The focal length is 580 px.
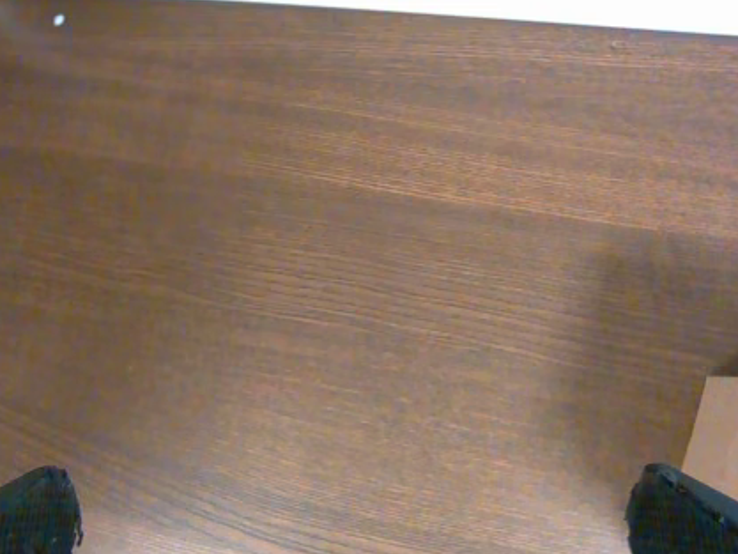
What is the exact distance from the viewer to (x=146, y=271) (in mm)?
454

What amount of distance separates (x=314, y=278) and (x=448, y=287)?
100mm

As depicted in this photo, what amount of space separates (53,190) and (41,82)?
10.1cm

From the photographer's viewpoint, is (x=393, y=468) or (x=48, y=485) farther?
(x=393, y=468)

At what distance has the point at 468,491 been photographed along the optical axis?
1.291ft

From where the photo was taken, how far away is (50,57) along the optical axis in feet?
1.641

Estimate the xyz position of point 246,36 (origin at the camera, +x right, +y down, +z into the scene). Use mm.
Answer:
(-101, -199, 476)

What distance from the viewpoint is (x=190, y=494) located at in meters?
0.419

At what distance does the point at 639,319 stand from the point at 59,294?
44.3 centimetres

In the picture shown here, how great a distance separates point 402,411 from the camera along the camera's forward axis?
0.408 m

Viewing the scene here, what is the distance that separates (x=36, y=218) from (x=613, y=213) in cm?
45.7

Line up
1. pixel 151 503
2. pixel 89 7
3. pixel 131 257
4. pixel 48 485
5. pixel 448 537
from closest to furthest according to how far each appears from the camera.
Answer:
1. pixel 48 485
2. pixel 448 537
3. pixel 151 503
4. pixel 131 257
5. pixel 89 7

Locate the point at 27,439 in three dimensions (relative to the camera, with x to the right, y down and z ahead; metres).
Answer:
(-0.271, 0.129, 0.444)

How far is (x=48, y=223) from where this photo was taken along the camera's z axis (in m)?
0.473

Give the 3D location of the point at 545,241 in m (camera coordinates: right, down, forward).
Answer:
(0.126, -0.025, 0.414)

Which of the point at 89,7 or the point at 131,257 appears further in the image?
the point at 89,7

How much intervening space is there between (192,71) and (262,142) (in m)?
0.092

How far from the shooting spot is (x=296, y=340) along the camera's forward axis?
428mm

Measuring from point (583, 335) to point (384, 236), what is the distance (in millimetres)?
157

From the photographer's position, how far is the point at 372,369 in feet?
1.366

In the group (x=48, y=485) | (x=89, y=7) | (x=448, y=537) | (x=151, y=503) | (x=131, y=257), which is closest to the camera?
(x=48, y=485)

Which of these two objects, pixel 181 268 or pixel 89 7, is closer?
pixel 181 268

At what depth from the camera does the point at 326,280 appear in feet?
1.417
